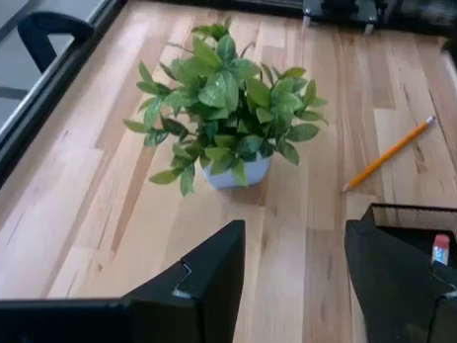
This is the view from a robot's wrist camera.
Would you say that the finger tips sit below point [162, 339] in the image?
No.
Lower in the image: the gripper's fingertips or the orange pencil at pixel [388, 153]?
The gripper's fingertips.
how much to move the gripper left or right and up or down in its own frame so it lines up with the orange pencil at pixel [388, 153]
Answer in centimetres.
13.0 centimetres right; 4.7 centimetres down.
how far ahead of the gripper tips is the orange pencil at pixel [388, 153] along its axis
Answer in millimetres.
282 millimetres.
